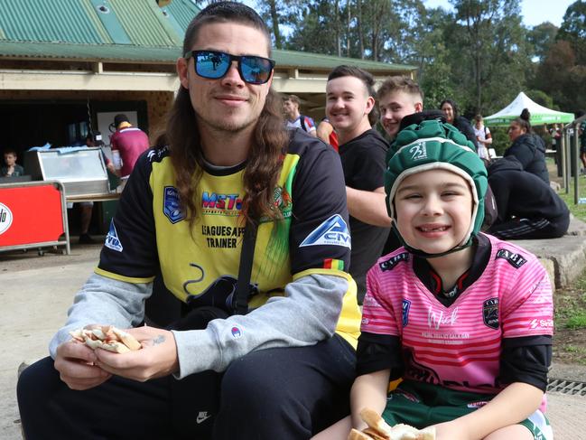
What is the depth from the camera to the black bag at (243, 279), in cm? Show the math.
Opposite edges: (255, 222), (173, 329)
Real size across the line of sight: about 41.9 cm
Size in the image = sqrt((255 - 173)^2 + (329 - 222)^2) = 135 px
Focal length: about 710 px
Depth = focal length * real size / size in the image = 710 * 41.9 / 135 = 220.4 cm
